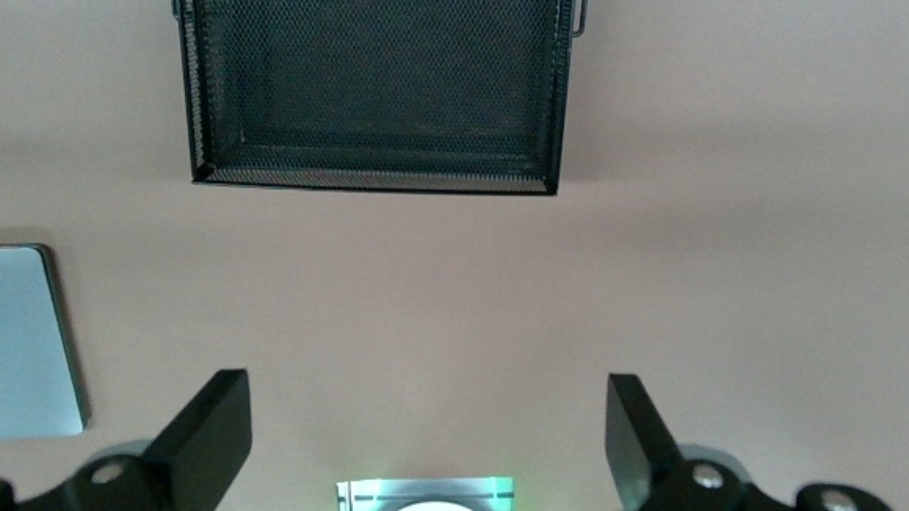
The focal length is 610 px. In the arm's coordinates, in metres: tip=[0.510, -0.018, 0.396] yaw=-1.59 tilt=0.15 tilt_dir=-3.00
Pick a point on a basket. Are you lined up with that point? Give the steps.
Basket: at (373, 16)
Where the gripper would land: (446, 124)
Gap right in the picture ≈ -0.051 m
Gap up in the picture ≈ 0.092 m
Picture right, in the arm's axes = (cos(yaw), sin(yaw)) = (cos(-1.59), sin(-1.59)) = (-0.019, -1.000)
Picture up, in the arm's axes = (-sin(yaw), cos(yaw)) = (1.000, -0.019)
Move = gap right · picture right + gap up · picture up = -0.051 · (-0.019, -1.000) + 0.092 · (1.000, -0.019) = (0.093, 0.049) m
Target = tip + move = (0.510, -0.018) + (0.093, 0.049) = (0.603, 0.031) m
Distance to move = √(0.093² + 0.049²) = 0.105 m
Lined up (within 0.02 m)? 0.105 ≥ 0.02, so no
